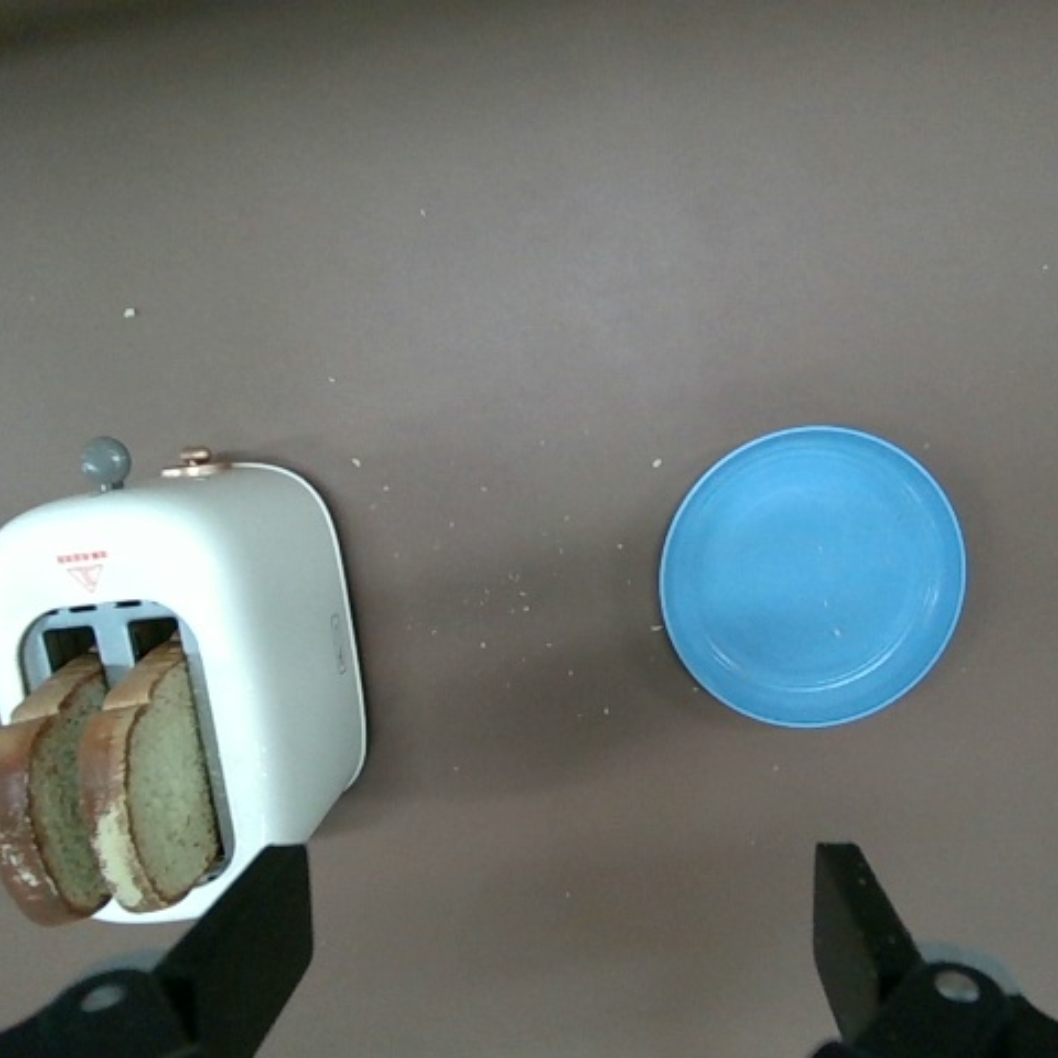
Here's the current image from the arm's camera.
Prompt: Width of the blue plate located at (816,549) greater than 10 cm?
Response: Yes.

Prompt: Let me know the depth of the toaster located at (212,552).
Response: 40.9 cm.

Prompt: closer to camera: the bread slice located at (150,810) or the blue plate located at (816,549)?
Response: The bread slice.

